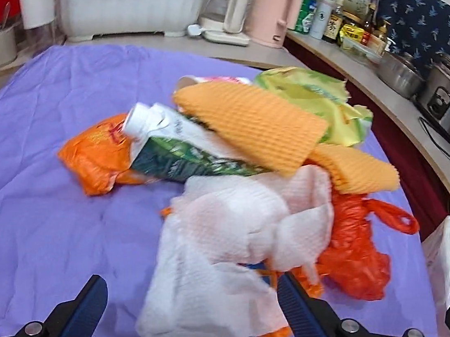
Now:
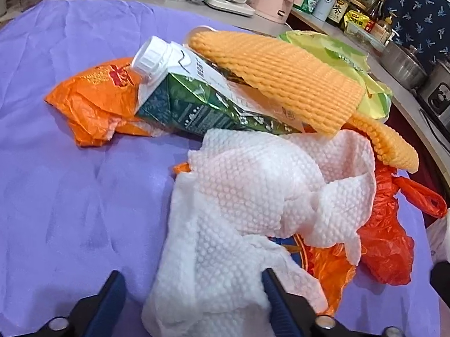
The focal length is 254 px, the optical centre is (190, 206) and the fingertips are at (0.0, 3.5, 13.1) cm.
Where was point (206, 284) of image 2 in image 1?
[184, 303]
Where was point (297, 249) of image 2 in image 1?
[267, 272]
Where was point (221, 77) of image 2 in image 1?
[199, 129]
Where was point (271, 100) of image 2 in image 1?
[238, 147]
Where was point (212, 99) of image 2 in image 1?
[188, 153]
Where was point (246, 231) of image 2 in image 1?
[218, 260]
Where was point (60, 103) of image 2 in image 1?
[69, 161]
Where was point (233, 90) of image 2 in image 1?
[210, 140]
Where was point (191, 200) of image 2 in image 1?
[176, 237]
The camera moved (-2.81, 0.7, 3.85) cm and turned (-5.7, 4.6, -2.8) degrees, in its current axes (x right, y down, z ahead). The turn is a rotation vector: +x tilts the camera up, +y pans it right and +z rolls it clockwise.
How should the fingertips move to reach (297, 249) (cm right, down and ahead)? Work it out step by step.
Same point in image 1: (267, 272)
Lens distortion: small
Corrected for the turn = (267, 272) rotated by (5.7, -4.6, 2.8) degrees = (241, 248)
Shift in x = 241 - 297 = -56 px
Pixels from centre = 241 - 190 = 51 px
Depth = (focal length * move right - pixels from centre * move ahead) / shift = (254 * (-2.81) - 51 * 3.85) / (-56) = (-713.74 - 196.35) / (-56) = -910.09 / (-56) = 16.3 cm
Right of the camera ≈ 7.3 cm
Down from the camera ≈ 3.0 cm
Offset = (right, down, depth) - fingertips = (7.3, 3.0, 16.3) - (0.0, 3.5, 13.1) = (7.3, -0.5, 3.2) cm
Would closing now pinch that exact spot? no
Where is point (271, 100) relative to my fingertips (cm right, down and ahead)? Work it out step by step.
Same point in image 1: (238, 147)
Lens distortion: too large to triangulate
Estimated depth ≈ 17.3 cm
Right of the camera ≈ 6.1 cm
Down from the camera ≈ -8.0 cm
Offset = (right, down, depth) - fingertips = (6.1, -8.0, 17.3) - (0.0, 3.5, 13.1) = (6.1, -11.5, 4.2) cm
Would closing now pinch that exact spot? no
